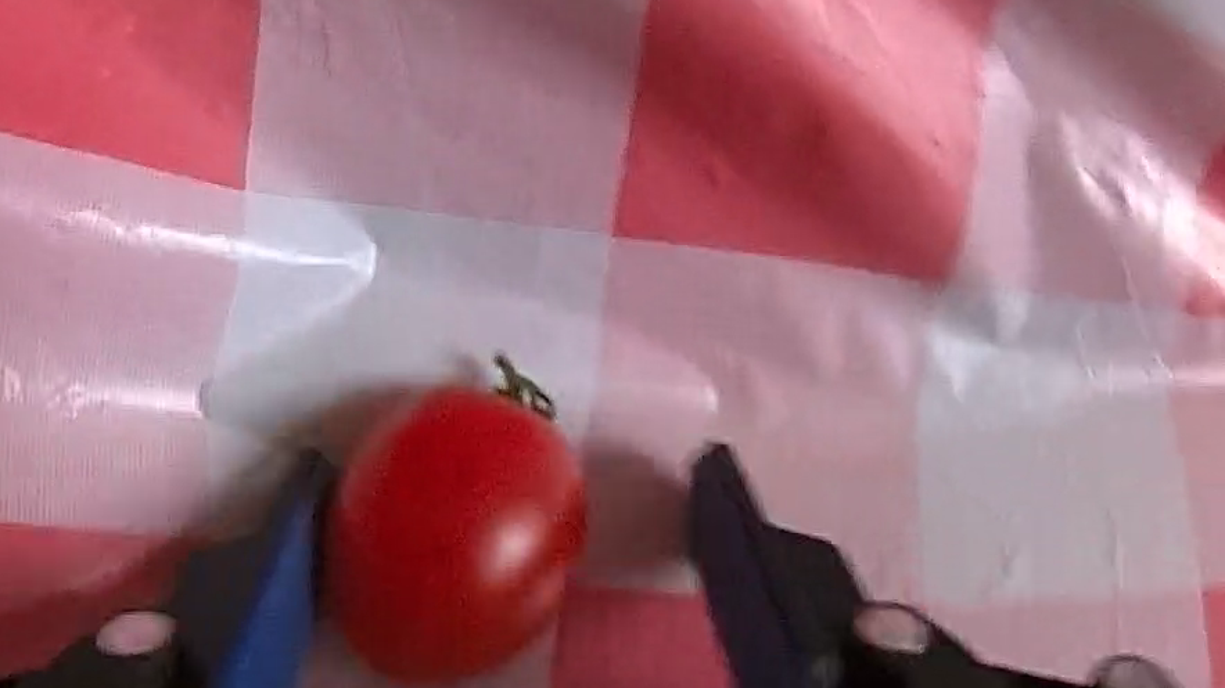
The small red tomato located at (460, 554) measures four centimetres across.
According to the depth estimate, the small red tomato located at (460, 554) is ten centimetres from the camera.
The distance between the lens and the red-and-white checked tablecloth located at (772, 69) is thirteen centimetres.
